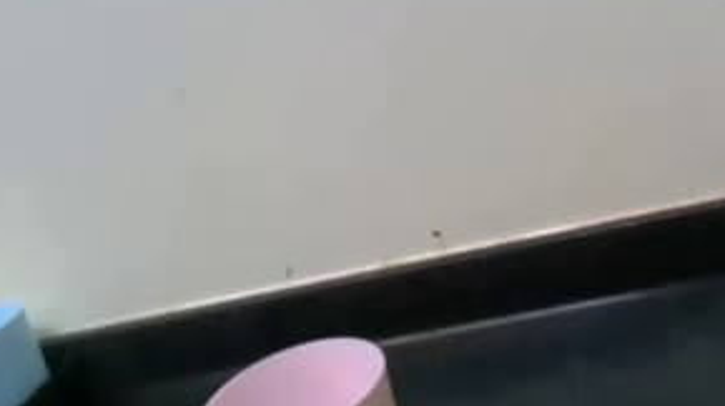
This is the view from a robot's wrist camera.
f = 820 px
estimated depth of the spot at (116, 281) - 0.56 meters
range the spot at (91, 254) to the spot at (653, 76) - 0.36 meters
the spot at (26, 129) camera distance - 0.53 meters
